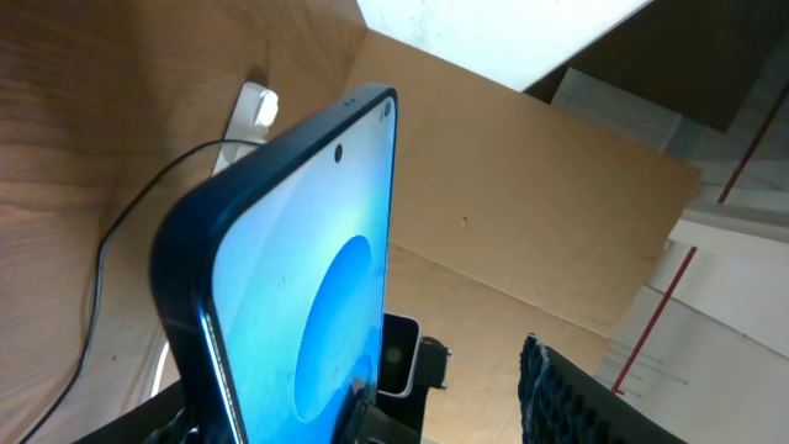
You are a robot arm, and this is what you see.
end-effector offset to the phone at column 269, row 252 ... 0.018 m left, 0.042 m up and 0.020 m back
